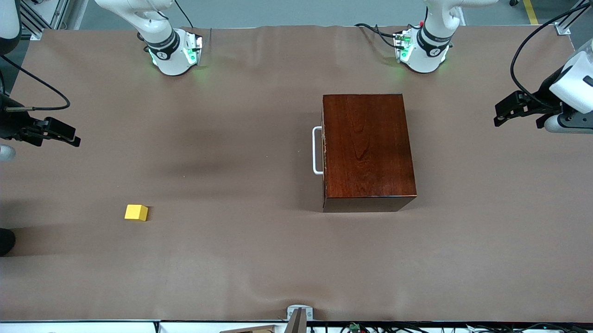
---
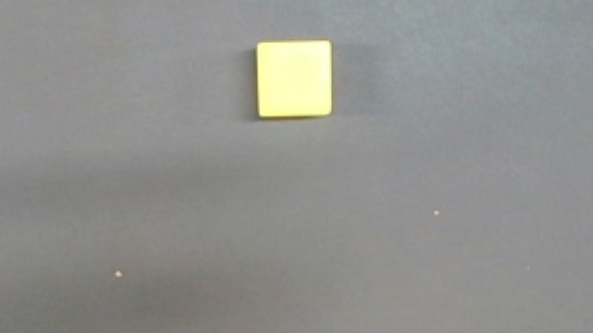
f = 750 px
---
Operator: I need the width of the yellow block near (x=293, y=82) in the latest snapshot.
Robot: approx. 5.1 cm
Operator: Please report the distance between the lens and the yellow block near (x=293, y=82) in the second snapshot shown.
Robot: approx. 50.5 cm
